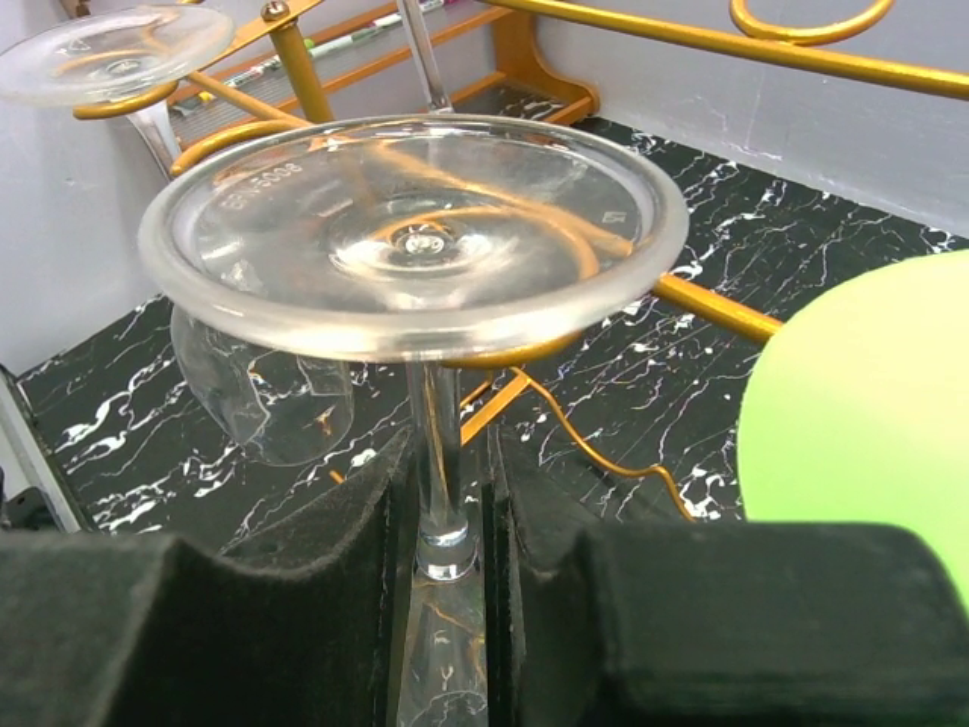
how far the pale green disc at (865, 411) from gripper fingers 0.098 m
